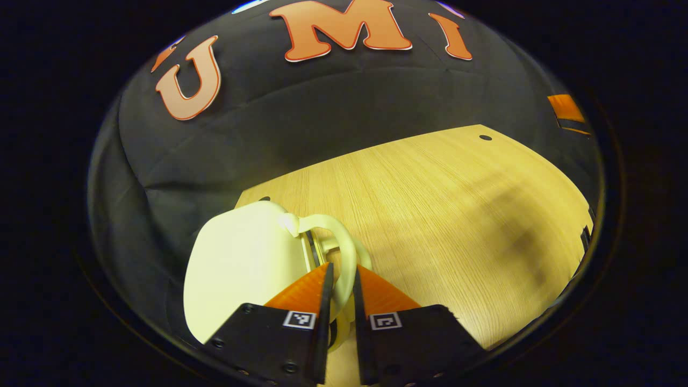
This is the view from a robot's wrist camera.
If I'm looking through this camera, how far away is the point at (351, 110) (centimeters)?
Its depth is about 44.8 cm.
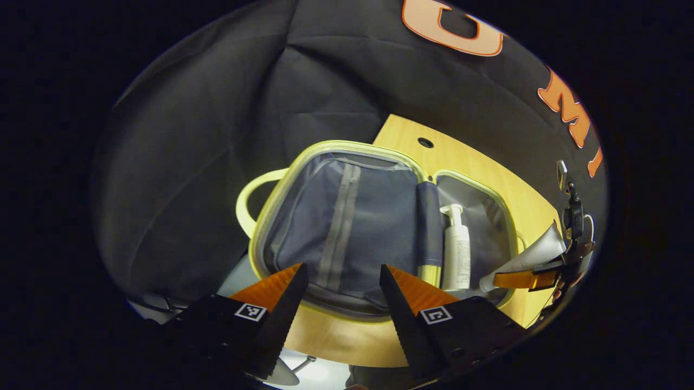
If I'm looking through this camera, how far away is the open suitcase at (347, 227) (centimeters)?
Its depth is about 22.1 cm.
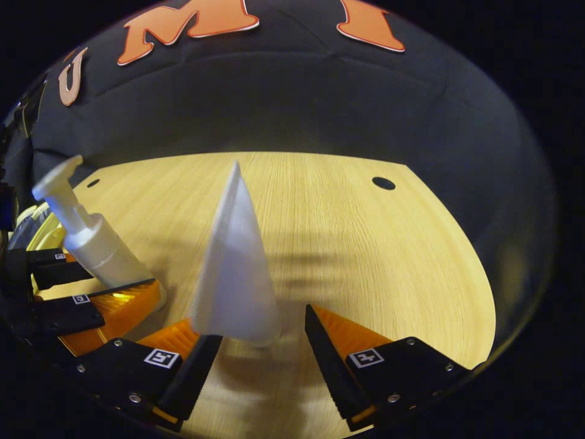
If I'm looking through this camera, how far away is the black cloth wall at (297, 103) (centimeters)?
Its depth is about 34.9 cm.
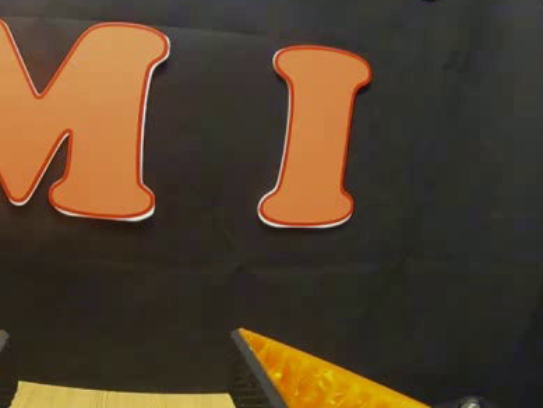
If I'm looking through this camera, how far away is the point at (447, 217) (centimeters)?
Its depth is about 75.2 cm.
